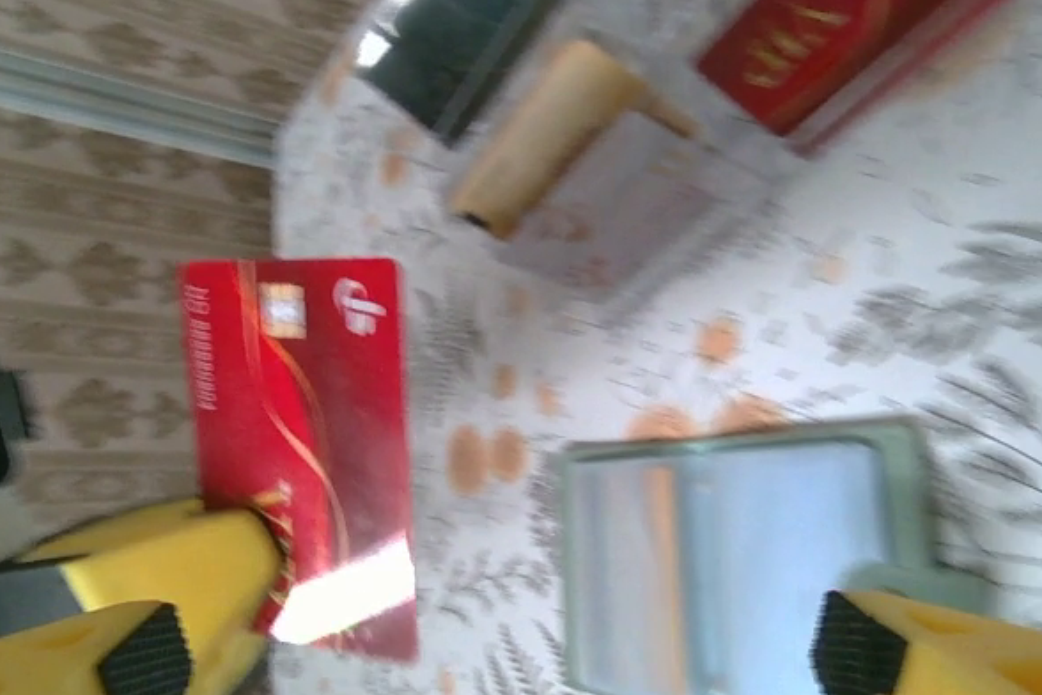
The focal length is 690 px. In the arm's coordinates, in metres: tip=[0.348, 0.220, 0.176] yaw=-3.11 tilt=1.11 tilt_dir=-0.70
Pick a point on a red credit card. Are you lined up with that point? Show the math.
Red credit card: at (296, 346)
Going straight down, the gripper lands at: (1008, 559)
Offset right in the picture ≈ -0.055 m
Offset up in the picture ≈ 0.049 m
Picture right, in the arm's axes = (cos(yaw), sin(yaw)) = (cos(-3.11), sin(-3.11)) = (-1.000, -0.032)
Picture up, in the arm's axes = (-sin(yaw), cos(yaw)) = (0.032, -1.000)
Move = offset right × picture right + offset up × picture up = -0.055 × (-1.000, -0.032) + 0.049 × (0.032, -1.000) = (0.057, -0.047) m
Target = tip + move = (0.348, 0.220) + (0.057, -0.047) = (0.405, 0.173) m
Length of the move = √(0.057² + (-0.047)²) = 0.074 m
Lined up (within 0.02 m)? 0.074 ≥ 0.02, so no
